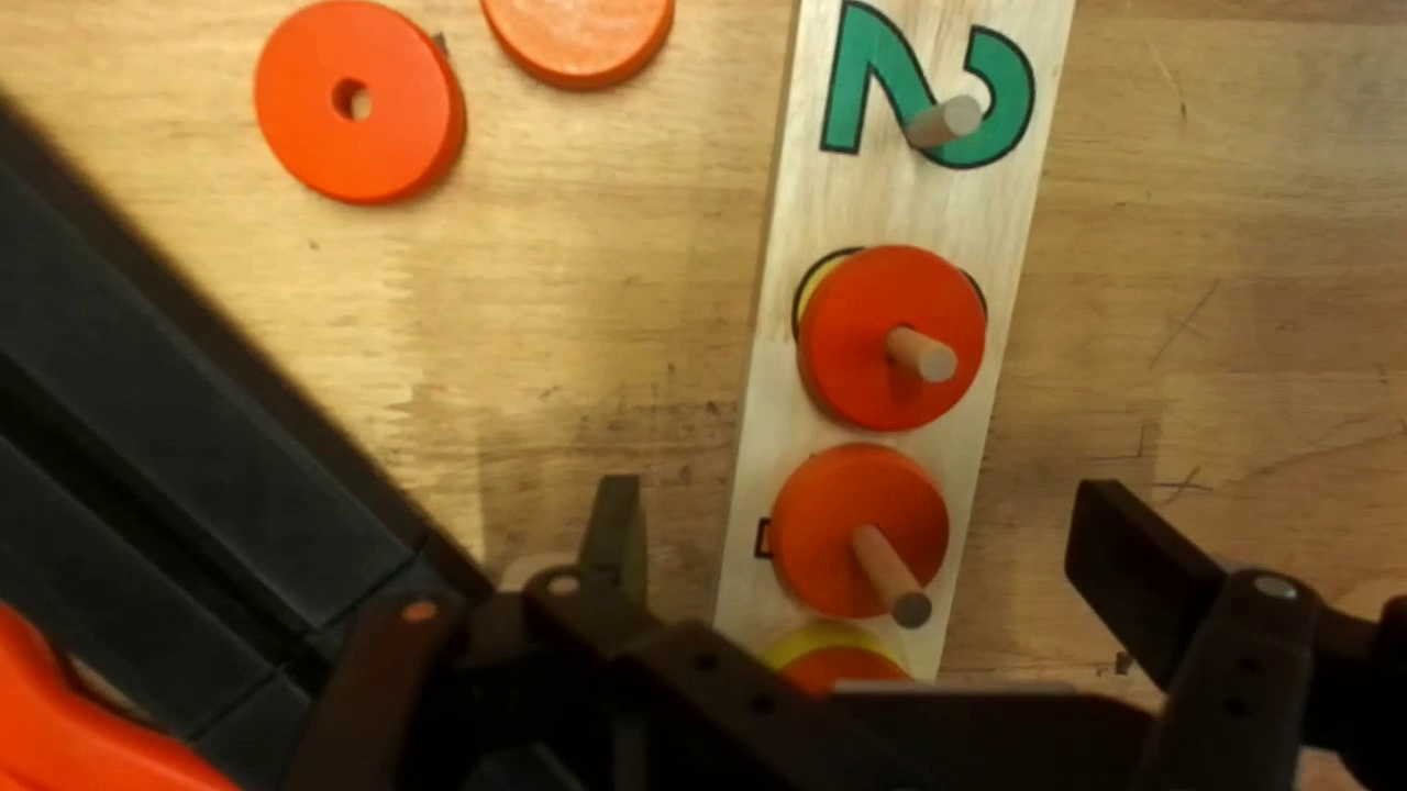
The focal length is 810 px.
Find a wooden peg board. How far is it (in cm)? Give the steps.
Position in the image: (866, 193)
Edges: (758, 301), (1005, 340)
Size in the image = sqrt((1005 - 758)^2 + (340 - 301)^2) = 250 px
Actual size: about 5.3 cm
Distance = focal length * actual size / size in the image = 810 * 5.3 / 250 = 17.2 cm
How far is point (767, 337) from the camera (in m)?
0.164
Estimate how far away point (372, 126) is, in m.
0.151
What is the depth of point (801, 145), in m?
0.157
